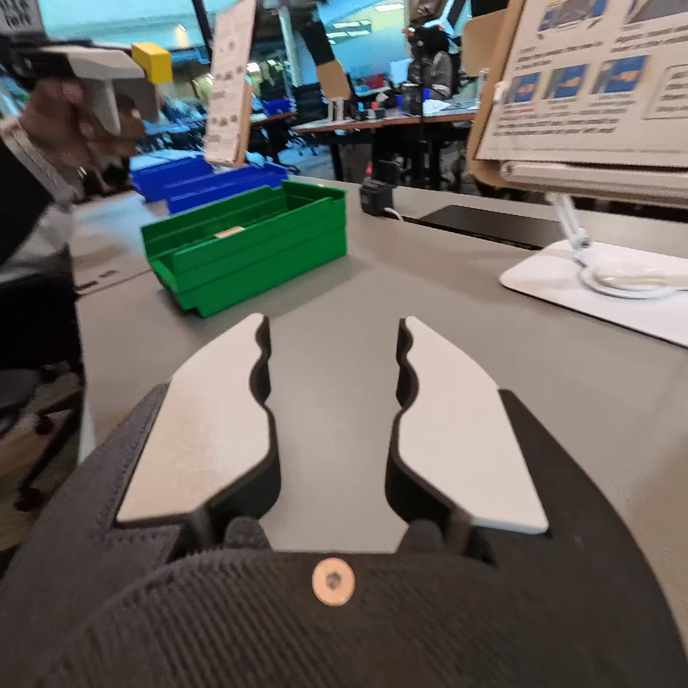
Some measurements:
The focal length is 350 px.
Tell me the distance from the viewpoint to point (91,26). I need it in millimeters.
Somewhere near 4586 millimeters.
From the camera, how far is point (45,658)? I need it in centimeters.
About 4.6 centimeters.
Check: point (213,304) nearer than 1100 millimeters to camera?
yes
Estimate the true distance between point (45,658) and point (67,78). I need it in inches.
Around 15.9 inches.
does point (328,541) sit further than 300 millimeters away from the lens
no
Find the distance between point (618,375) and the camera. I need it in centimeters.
Looks like 30.6 centimeters.
